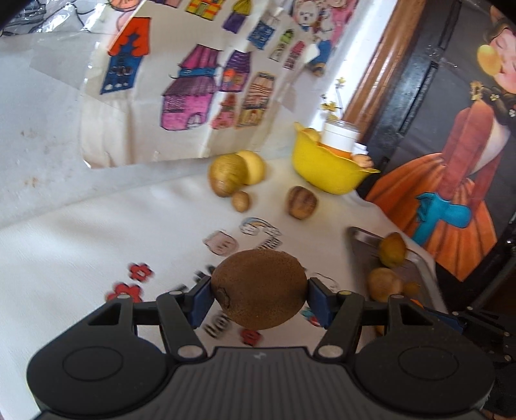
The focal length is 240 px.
The estimated width of the large brown kiwi near column 260, row 288 is 0.05 meters.
The distance between the camera and the large brown kiwi near column 260, row 288 comes out to 0.13 meters.
The range from the camera to the small round brown fruit near column 241, row 200 is 0.31 meters.
